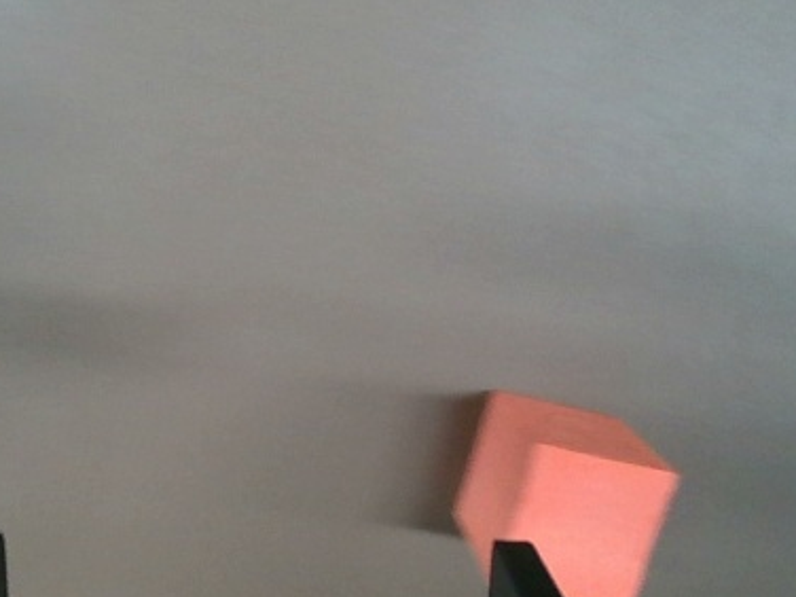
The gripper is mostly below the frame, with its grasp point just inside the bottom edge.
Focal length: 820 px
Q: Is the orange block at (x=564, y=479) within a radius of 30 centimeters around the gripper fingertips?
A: Yes
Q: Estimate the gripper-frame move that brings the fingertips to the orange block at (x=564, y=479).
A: Right by 10.9 centimeters, down by 2.7 centimeters and forward by 14.1 centimeters
